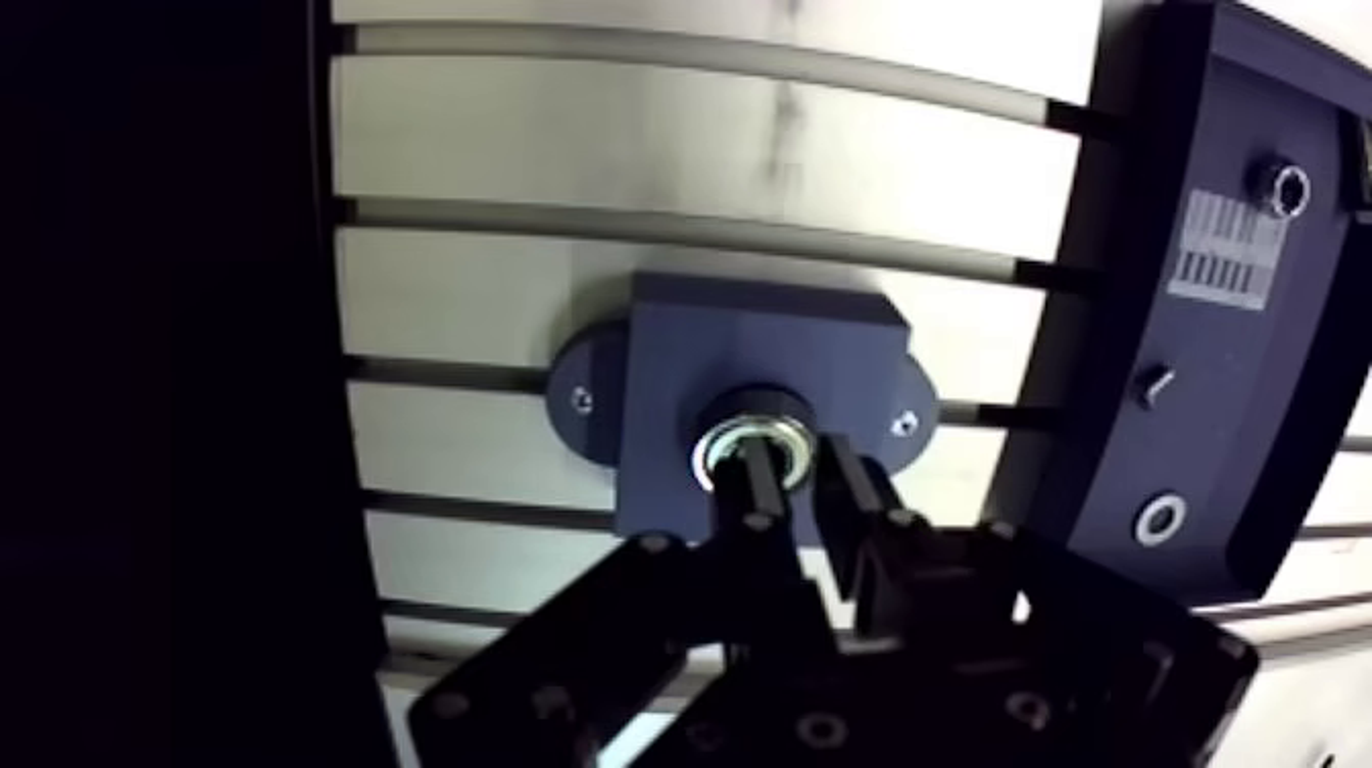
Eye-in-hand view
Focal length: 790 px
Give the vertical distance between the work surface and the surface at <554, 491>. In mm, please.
Roughly 0mm
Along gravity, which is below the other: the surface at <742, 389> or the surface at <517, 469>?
The surface at <517, 469>
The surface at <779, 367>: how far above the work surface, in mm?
Roughly 23mm
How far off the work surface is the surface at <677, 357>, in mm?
Roughly 24mm
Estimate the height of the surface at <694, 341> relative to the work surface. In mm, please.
Roughly 24mm
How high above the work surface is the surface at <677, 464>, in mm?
Roughly 24mm
